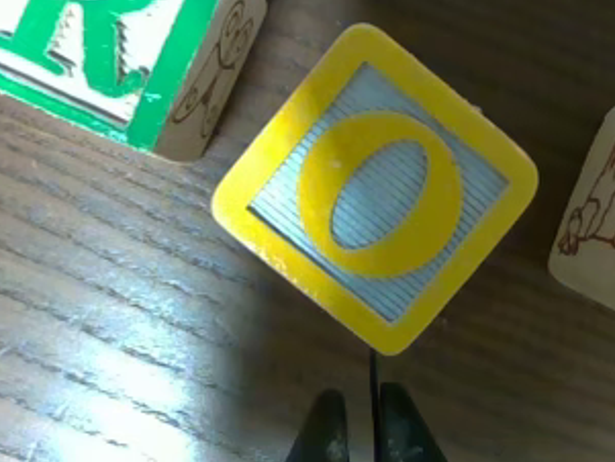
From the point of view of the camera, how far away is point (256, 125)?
0.354 ft

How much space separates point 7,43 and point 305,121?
0.036 metres

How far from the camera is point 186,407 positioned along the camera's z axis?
0.371 ft

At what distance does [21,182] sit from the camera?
111 mm

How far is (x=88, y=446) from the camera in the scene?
0.376 feet

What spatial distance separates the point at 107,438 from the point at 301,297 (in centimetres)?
4.0

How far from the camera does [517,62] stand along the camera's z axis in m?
0.105

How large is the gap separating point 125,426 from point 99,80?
6.2 cm

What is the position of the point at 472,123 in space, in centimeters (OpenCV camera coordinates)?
(2.0, -1.3, 7.7)

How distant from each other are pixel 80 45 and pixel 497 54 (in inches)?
2.50

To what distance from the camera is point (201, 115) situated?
9.4 centimetres

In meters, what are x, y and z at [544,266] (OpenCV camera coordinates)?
(0.039, 0.006, 0.108)

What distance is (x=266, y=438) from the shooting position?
0.113 meters

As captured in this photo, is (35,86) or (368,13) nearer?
(35,86)

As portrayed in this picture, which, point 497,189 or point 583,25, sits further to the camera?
point 583,25

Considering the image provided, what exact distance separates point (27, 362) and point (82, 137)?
3.8 cm

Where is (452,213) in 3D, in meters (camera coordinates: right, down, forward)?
(0.017, -0.002, 0.078)

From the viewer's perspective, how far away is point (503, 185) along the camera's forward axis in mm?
78

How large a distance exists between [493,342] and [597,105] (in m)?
0.043

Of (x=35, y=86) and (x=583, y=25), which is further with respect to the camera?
(x=583, y=25)

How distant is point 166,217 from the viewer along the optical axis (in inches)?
4.34
